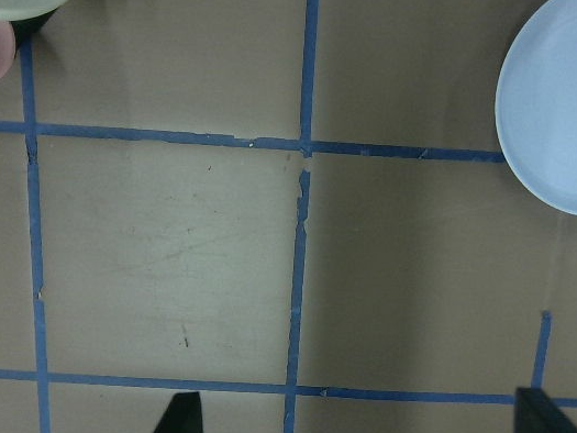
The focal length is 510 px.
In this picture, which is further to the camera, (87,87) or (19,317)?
(19,317)

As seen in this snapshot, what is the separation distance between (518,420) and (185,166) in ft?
1.214

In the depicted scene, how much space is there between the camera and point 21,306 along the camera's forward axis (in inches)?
19.34

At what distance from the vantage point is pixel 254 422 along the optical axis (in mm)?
509

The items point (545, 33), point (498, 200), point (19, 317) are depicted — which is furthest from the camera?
point (19, 317)

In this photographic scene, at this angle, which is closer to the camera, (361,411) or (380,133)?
(380,133)

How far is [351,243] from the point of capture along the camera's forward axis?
1.537ft

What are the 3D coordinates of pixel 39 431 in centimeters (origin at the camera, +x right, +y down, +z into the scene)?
(-24.8, 21.4, 51.8)

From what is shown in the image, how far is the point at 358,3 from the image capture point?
0.426 meters

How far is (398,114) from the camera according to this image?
0.443 m

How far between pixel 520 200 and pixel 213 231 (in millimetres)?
281

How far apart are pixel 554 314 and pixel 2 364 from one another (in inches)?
20.99

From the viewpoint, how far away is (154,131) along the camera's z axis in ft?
1.489

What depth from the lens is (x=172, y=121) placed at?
451mm

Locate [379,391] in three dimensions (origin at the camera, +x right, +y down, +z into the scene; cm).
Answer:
(9.0, 17.3, 49.7)

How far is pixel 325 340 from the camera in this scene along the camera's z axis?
0.488m

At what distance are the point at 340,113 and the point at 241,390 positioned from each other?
11.10 inches

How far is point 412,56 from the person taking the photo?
433 mm

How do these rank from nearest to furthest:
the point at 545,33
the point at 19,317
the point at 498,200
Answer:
the point at 545,33 → the point at 498,200 → the point at 19,317

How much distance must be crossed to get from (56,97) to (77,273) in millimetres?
159

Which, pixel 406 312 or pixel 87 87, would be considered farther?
pixel 406 312

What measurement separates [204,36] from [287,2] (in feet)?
0.246

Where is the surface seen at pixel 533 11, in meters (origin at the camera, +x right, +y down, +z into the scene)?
(0.208, -0.174, 0.423)
